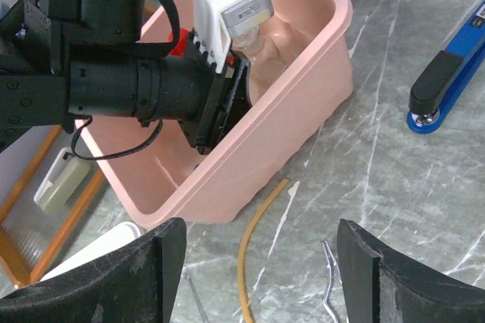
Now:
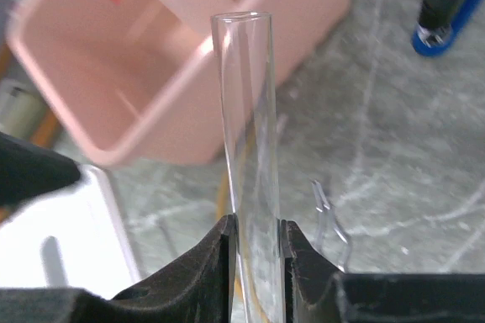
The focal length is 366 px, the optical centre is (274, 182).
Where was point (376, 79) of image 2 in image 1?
[376, 151]
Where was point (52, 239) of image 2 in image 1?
hidden
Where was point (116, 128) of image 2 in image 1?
[155, 193]
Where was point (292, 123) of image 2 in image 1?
[304, 188]
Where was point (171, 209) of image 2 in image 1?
[197, 263]
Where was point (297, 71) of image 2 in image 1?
[309, 143]
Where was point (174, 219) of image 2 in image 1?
[199, 272]
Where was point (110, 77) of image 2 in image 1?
[150, 147]
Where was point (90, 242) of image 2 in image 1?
hidden
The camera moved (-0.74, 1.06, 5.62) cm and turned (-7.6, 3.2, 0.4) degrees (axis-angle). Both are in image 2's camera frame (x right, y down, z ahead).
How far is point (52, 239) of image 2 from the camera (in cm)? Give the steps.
Same point in image 1: hidden, so can't triangulate
Depth ≈ 47.0 cm
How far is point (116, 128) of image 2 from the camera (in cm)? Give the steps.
Same point in image 1: (155, 193)
Lens distortion: small
Corrected for the turn = (155, 193) rotated by (7.6, -3.2, -0.4) degrees = (131, 145)
Parallax in y = 145 − 128 = 17 px
Pixels from centre = 145 − 182 = -37 px
Depth = (focal length × move down − pixels from centre × move ahead) / parallax = (366 × 1.06 − (-37) × 5.62) / 17 = (387.96 − (-207.94)) / 17 = 595.9 / 17 = 35.1 cm
